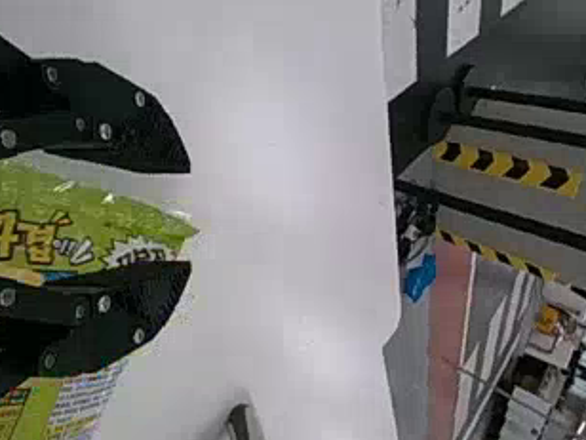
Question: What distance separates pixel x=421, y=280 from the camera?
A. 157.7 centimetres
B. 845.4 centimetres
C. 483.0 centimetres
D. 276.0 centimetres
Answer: D

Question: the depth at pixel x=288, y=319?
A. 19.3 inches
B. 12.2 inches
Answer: A

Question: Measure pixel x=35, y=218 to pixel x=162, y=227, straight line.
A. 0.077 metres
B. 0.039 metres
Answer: A

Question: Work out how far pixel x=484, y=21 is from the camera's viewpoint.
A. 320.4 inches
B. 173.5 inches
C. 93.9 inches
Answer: C

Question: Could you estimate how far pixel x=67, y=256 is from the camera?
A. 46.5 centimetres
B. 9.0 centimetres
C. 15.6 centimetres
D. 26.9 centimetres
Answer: D

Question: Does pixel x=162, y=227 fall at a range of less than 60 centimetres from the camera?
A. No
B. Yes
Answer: B

